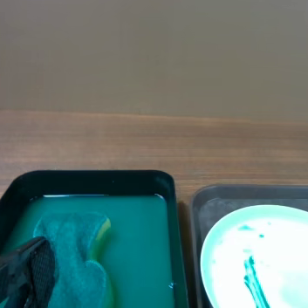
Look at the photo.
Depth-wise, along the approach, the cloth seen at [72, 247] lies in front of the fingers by 4.8 inches.
